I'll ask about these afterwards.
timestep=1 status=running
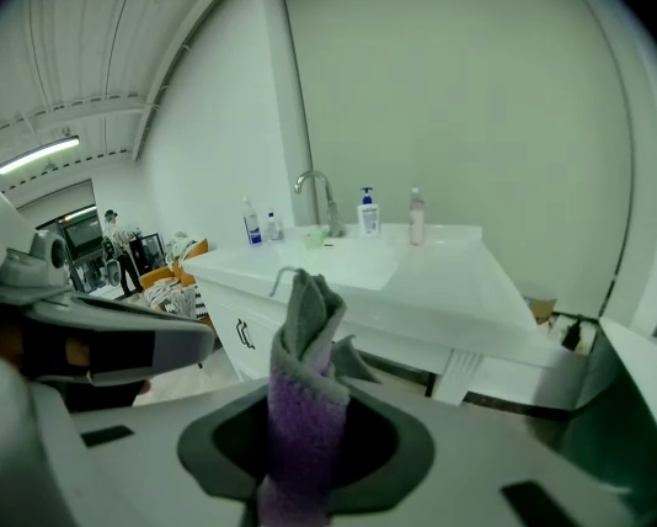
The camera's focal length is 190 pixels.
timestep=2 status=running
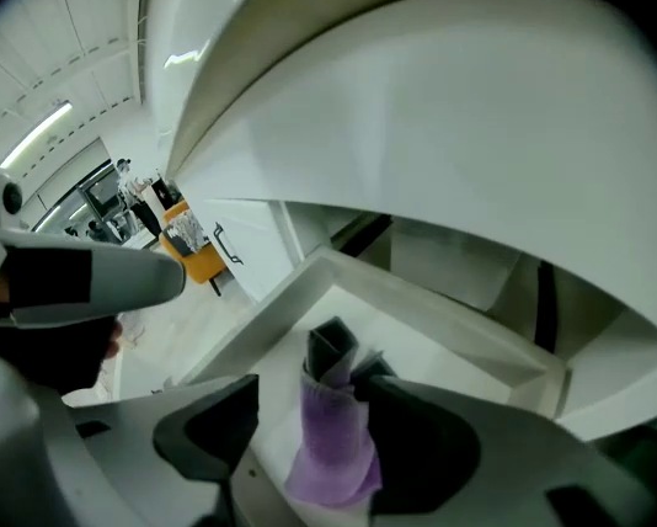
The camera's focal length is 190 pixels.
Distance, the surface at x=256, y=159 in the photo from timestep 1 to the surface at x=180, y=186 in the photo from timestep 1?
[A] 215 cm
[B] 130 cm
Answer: [B] 130 cm
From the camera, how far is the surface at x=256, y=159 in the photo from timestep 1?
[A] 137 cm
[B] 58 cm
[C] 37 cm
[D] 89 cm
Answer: [D] 89 cm
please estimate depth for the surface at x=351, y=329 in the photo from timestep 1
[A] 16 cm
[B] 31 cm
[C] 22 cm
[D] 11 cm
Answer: [B] 31 cm
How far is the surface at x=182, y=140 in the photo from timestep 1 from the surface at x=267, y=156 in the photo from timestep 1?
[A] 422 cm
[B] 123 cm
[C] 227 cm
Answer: [B] 123 cm
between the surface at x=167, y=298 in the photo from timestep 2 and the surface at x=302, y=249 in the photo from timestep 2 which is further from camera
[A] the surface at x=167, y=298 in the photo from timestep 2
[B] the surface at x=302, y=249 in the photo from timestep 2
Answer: [B] the surface at x=302, y=249 in the photo from timestep 2
